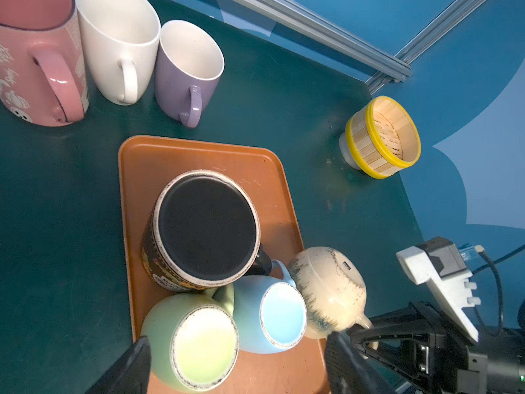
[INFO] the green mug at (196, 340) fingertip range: 10 cm
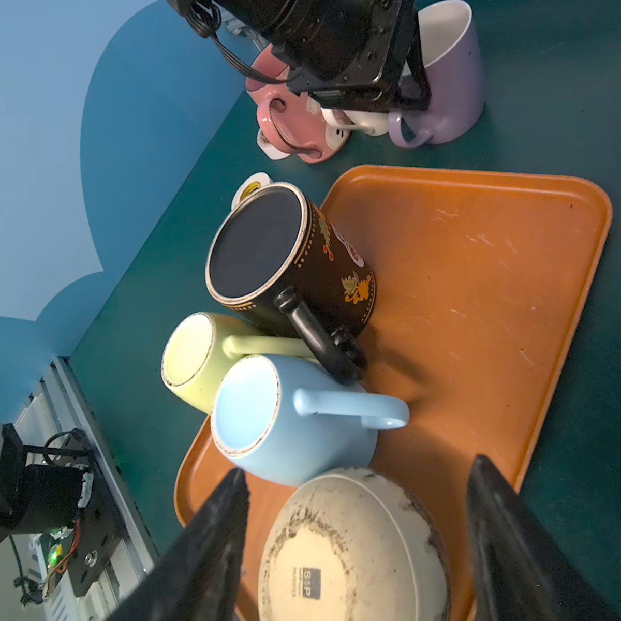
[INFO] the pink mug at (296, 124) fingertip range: 39 cm
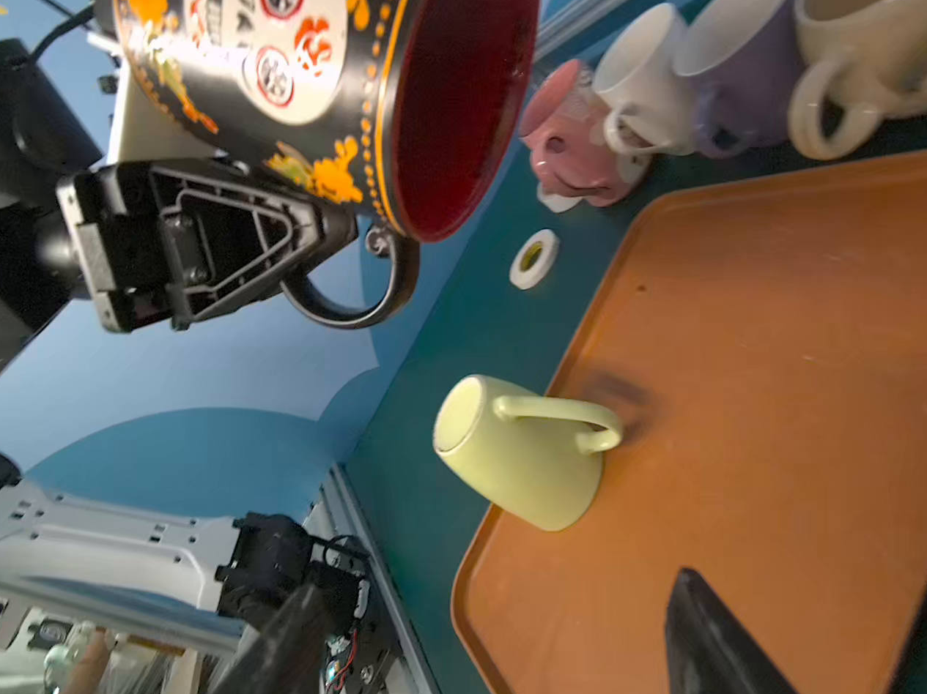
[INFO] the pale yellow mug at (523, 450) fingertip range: 24 cm
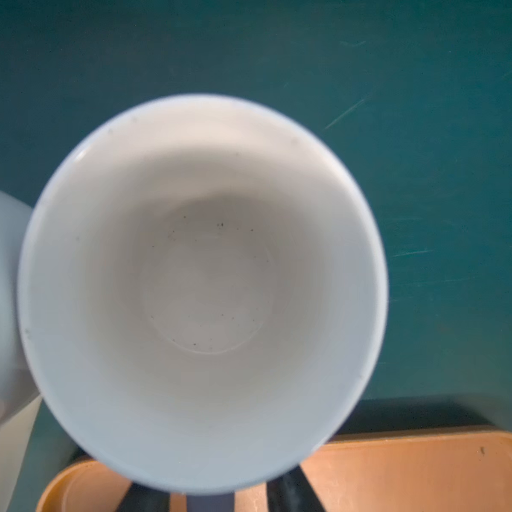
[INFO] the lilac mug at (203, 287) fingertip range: 6 cm
